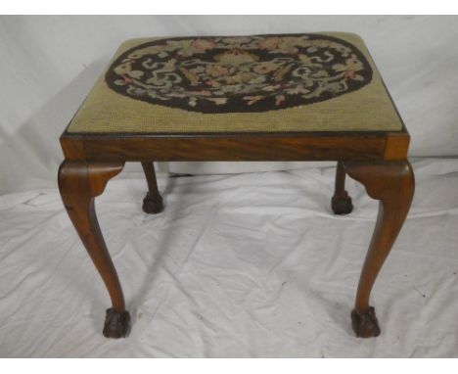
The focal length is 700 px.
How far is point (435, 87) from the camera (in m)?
1.593
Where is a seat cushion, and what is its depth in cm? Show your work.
Location: (238, 85)
Opposite edges: (91, 91), (382, 82)
Apparent span = sqrt((382 - 91)^2 + (91 - 82)^2) = 291 px
Real span: about 47.2 cm
Depth = focal length * real span / apparent span = 700 * 47.2 / 291 = 113.5 cm
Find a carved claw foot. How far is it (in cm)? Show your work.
Location: (365, 323)
Opposite edges: (353, 310), (376, 336)
Apparent span = sqrt((376 - 353)^2 + (336 - 310)^2) = 35 px
Real span: about 6.1 cm
Depth = focal length * real span / apparent span = 700 * 6.1 / 35 = 122.0 cm
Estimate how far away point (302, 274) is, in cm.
140.7
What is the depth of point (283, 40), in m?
1.328
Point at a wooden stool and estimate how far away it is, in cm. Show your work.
Location: (241, 126)
Opposite edges: (62, 135), (405, 129)
Apparent span = sqrt((405 - 62)^2 + (135 - 129)^2) = 343 px
Real span: about 53.2 cm
Depth = focal length * real span / apparent span = 700 * 53.2 / 343 = 108.6 cm
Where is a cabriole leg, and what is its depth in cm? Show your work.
Location: (89, 229)
Opposite edges: (77, 163), (120, 337)
Apparent span = sqrt((120 - 77)^2 + (337 - 163)^2) = 179 px
Real span: about 28.5 cm
Depth = focal length * real span / apparent span = 700 * 28.5 / 179 = 111.5 cm
